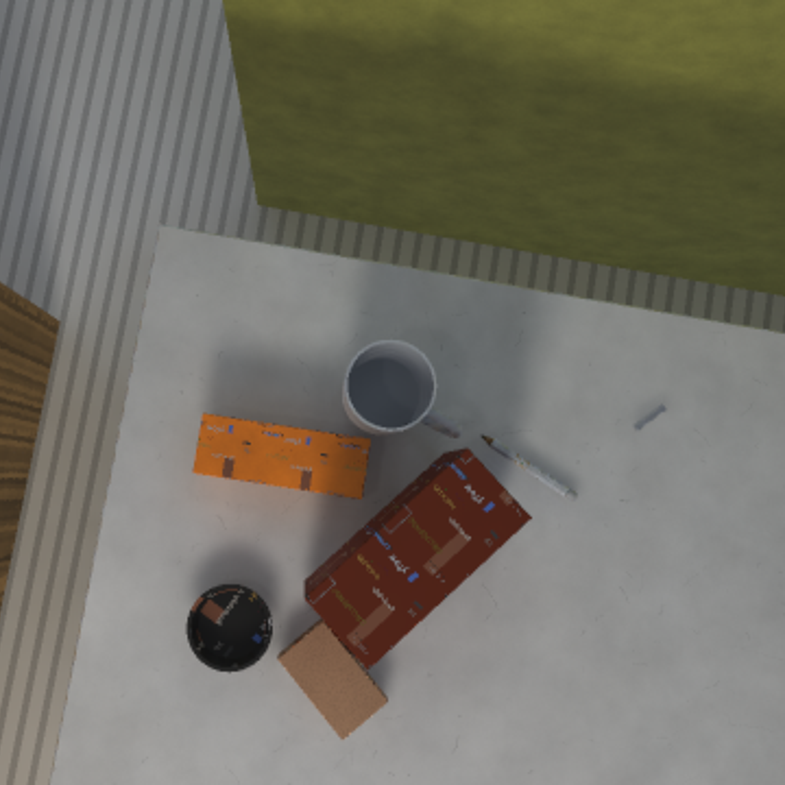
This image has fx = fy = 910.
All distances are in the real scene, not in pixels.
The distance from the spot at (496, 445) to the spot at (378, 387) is 121 mm.
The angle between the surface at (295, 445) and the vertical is 90 degrees.
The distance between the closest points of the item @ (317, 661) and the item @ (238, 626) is 12 mm.
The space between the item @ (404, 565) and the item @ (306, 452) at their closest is 21 mm.
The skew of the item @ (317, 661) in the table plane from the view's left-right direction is 50 degrees.
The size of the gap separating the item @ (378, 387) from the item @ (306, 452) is 7 mm.
